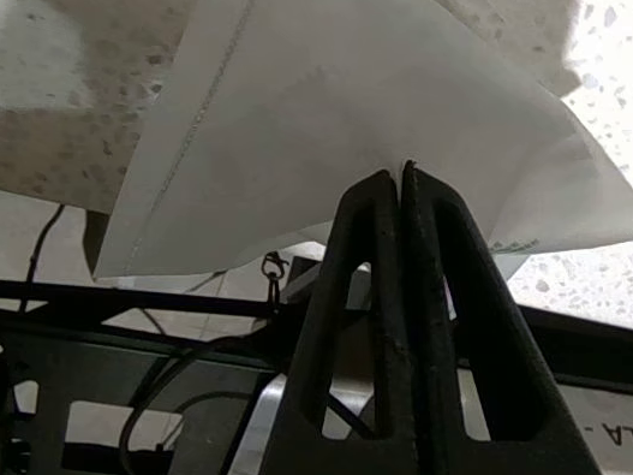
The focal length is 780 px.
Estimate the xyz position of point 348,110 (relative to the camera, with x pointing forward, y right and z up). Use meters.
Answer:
(0.142, 0.006, 0.023)

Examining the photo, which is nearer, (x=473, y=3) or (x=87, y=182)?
(x=473, y=3)

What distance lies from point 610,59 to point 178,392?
262 mm

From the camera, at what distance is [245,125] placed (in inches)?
5.83

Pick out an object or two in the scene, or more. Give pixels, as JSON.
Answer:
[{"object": "clear packet", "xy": [334, 110]}]

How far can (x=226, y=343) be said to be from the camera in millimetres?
372

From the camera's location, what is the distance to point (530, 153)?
0.492ft

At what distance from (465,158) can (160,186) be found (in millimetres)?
61

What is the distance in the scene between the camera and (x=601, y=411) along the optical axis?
0.41 metres

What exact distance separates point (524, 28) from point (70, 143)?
110mm

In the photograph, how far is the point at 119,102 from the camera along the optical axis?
18.4 cm

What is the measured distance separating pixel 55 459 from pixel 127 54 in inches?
11.59

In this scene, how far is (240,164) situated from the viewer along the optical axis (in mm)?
152

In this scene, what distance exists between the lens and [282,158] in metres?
0.15

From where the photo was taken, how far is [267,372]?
0.36 metres

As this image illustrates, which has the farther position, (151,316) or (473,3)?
(151,316)

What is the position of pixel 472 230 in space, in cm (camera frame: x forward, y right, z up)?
(11.6, 2.3, 0.1)
